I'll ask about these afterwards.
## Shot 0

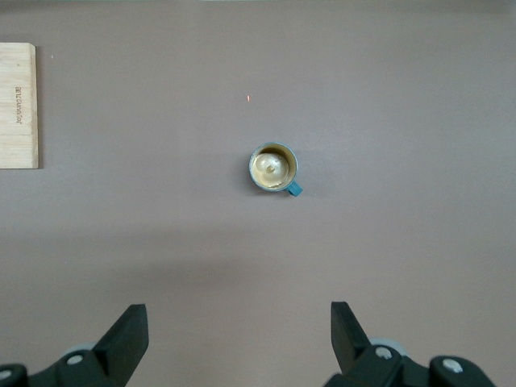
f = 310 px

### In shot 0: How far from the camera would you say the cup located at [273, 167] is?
620mm

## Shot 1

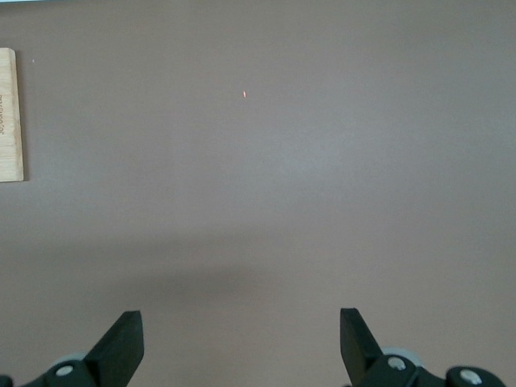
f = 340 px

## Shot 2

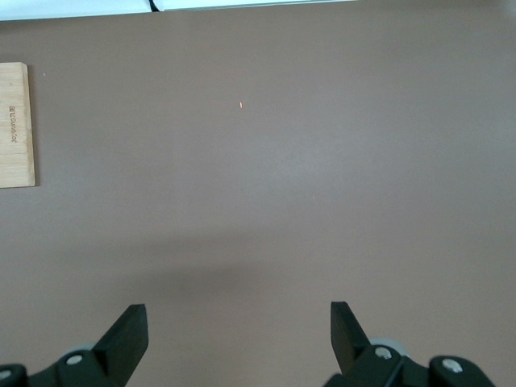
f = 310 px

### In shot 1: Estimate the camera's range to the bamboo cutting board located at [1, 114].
612mm

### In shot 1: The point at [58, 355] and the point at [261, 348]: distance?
384mm

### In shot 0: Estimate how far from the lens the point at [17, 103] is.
598mm

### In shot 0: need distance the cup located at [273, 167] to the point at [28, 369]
646mm

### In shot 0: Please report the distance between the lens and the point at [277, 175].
622mm

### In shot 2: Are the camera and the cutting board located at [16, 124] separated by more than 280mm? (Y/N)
Y

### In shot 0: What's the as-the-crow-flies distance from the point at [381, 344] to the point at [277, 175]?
404mm

